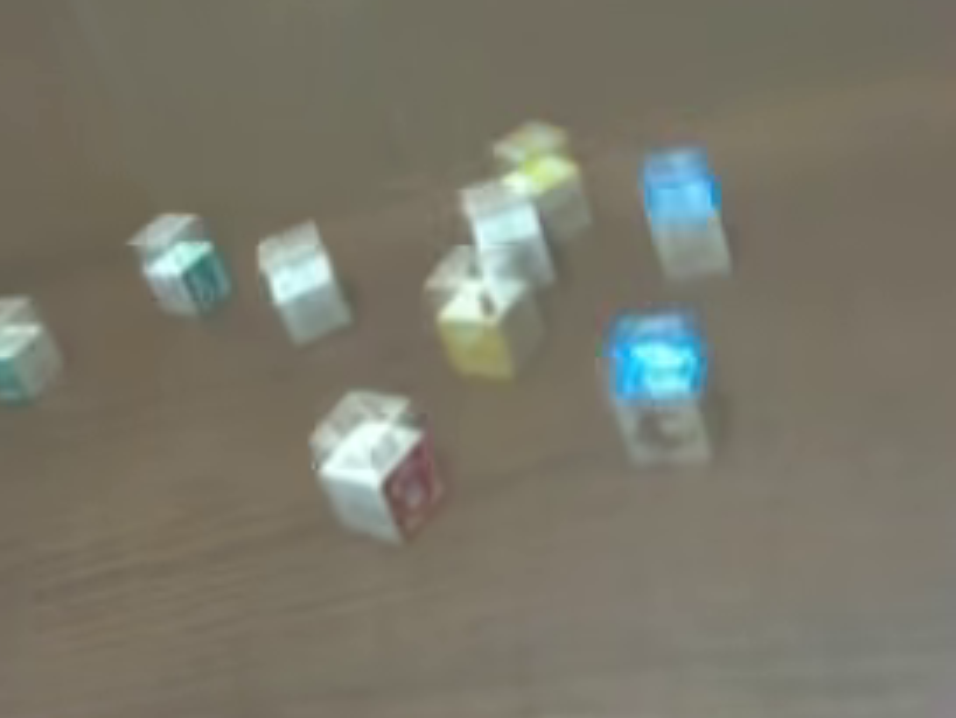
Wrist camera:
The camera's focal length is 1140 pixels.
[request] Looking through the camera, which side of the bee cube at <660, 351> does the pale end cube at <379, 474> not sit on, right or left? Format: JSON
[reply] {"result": "right"}
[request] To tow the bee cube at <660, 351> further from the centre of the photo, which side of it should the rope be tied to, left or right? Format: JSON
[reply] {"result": "right"}
